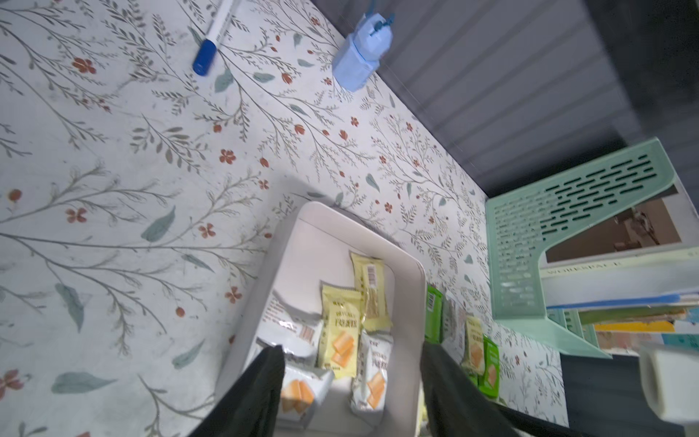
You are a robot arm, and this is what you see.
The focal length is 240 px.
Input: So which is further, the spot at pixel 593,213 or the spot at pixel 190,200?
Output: the spot at pixel 593,213
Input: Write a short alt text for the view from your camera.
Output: A pale bin of small white and yellow packets sits on a floral tablecloth beneath a gripper.
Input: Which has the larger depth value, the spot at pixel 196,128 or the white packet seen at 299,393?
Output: the spot at pixel 196,128
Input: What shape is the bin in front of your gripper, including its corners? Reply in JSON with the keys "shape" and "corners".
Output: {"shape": "rectangular", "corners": "rounded"}
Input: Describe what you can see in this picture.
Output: Dark gripper fingers reach over an open bin of white and yellow packets on a table with a leaf-and-flower pattern, with green packets beside the bin, a mint-green slotted holder to the right, and a light blue object and a blue-tipped white item farther back.
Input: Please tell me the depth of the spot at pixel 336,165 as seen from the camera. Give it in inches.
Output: 13.8in
